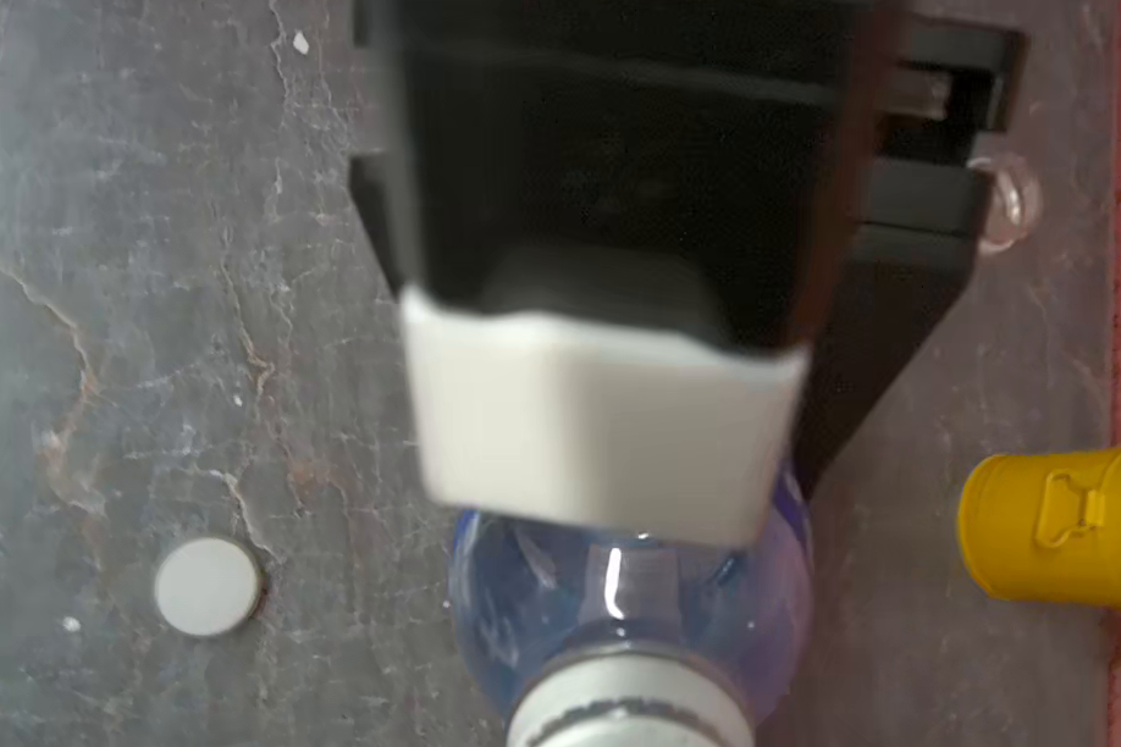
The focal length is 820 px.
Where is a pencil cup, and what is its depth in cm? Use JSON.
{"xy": [1042, 509], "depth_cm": 48.3}
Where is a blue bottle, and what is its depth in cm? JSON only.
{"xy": [553, 591], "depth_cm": 11.5}
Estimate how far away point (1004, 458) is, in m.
0.544
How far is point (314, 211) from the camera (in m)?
0.380
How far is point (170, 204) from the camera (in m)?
0.354
